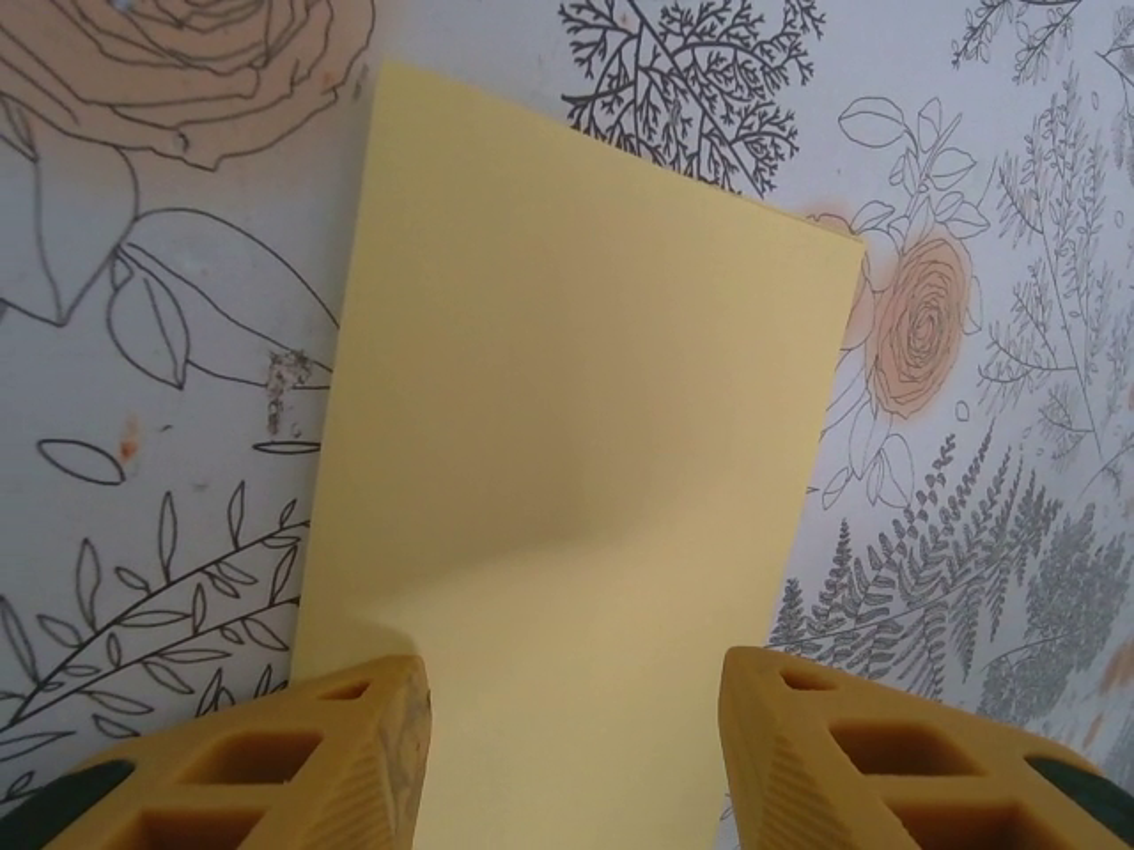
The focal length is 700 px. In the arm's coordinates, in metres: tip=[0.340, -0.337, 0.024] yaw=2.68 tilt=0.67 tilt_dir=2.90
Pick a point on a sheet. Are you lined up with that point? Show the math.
Sheet: at (585, 461)
Going straight down, the gripper lands at: (521, 642)
Error right in the picture ~ 0.013 m
Error up in the picture ~ 0.026 m
Picture right, in the arm's axes = (cos(yaw), sin(yaw)) = (cos(2.68), sin(2.68)) = (-0.895, 0.445)
Picture up, in the arm's axes = (-sin(yaw), cos(yaw)) = (-0.445, -0.895)
Move = error right * picture right + error up * picture up = 0.013 * (-0.895, 0.445) + 0.026 * (-0.445, -0.895) = (-0.023, -0.017) m
Goal = tip + move = (0.340, -0.337) + (-0.023, -0.017) = (0.317, -0.354) m
Distance to move = sqrt((-0.023)**2 + (-0.017)**2) = 0.029 m
Lined up (within 0.02 m)? 0.029 >= 0.02, so no
